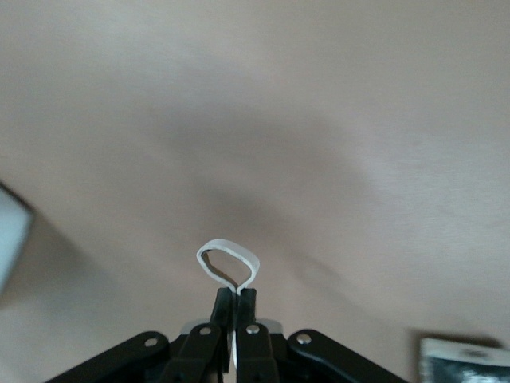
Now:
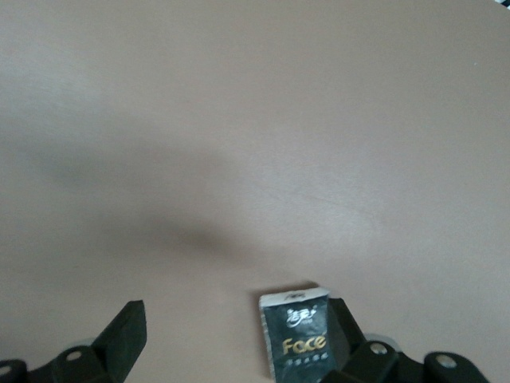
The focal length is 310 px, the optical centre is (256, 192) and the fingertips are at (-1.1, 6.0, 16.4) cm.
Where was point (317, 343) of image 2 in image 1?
out of view
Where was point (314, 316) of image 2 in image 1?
out of view
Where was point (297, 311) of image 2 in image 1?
[478, 377]
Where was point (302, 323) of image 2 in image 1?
out of view
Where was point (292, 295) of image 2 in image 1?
[469, 351]
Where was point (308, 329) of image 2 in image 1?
out of view
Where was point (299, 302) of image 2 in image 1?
[481, 366]
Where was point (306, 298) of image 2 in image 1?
[490, 362]
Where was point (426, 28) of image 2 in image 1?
out of view
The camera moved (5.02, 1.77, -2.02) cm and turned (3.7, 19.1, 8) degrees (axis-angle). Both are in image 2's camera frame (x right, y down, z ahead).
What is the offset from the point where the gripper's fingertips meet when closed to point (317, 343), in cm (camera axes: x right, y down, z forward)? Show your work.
Same point in image 1: out of view, so can't triangulate
Depth by eye ~ 23.2 cm
Right of the camera = (x - centre x) * depth / focal length = (317 - 256) * 23.2 / 310 = 4.6 cm
Down from the camera = (y - centre y) * depth / focal length = (343 - 192) * 23.2 / 310 = 11.3 cm
From the fingertips = (right, down, depth) - fingertips = (4.6, 11.3, 23.2) - (-1.1, 6.0, 16.4) = (5.7, 5.3, 6.8) cm
Is that point where the fingertips would close? no
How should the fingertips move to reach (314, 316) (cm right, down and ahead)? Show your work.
Same point in image 1: out of view, so can't triangulate
Depth by eye ~ 23.1 cm
Right of the camera = (x - centre x) * depth / focal length = (314 - 256) * 23.1 / 310 = 4.3 cm
Down from the camera = (y - centre y) * depth / focal length = (316 - 192) * 23.1 / 310 = 9.2 cm
From the fingertips = (right, down, depth) - fingertips = (4.3, 9.2, 23.1) - (-1.1, 6.0, 16.4) = (5.4, 3.2, 6.7) cm
Is that point where the fingertips would close? no
